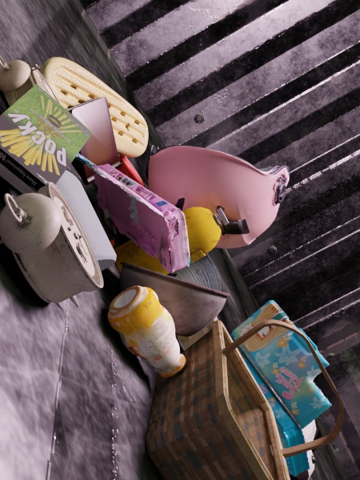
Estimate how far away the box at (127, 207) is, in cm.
80.5
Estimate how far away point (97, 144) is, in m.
0.936
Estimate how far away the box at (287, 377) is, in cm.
91.2
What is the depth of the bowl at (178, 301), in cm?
78.1
